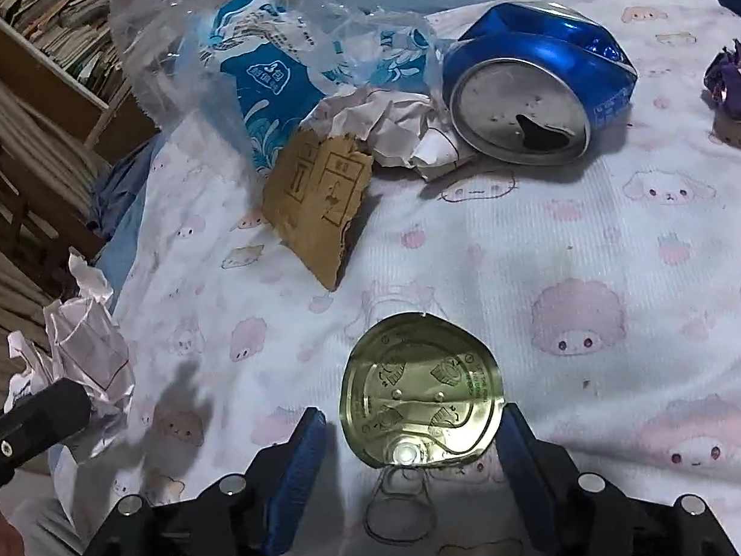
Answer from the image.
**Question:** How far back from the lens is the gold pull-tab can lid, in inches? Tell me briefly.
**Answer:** Around 4.3 inches.

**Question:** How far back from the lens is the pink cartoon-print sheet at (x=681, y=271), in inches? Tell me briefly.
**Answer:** Around 3.6 inches.

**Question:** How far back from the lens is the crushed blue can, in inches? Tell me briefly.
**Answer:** Around 4.0 inches.

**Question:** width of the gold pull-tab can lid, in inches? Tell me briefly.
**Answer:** It measures about 2.0 inches.

